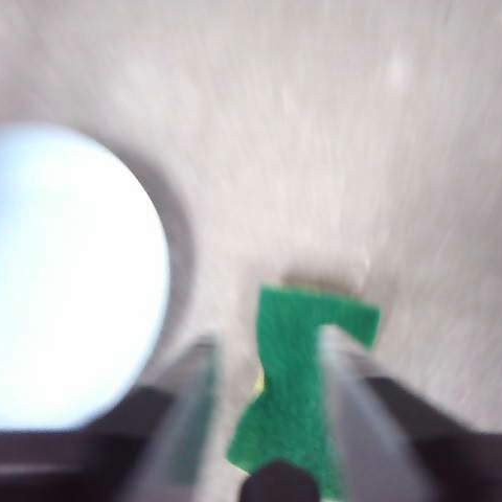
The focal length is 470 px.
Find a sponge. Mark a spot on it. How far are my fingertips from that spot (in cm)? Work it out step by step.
Where the fingertips would meet: pixel (271, 340), depth: about 13.4 cm
Sponge: pixel (282, 424), depth: about 24.2 cm
Ahead = object depth - fingertip depth = 24.2 - 13.4 = 10.8 cm
Right of the fingertips: about 0.6 cm
Down from the fingertips: about 6.4 cm
Distance = sqrt(ahead^2 + right^2 + down^2) = sqrt(10.8^2 + 0.6^2 + 6.4^2) = 12.6 cm
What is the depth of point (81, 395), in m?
0.290
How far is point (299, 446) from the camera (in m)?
0.236
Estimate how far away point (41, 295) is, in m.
0.310
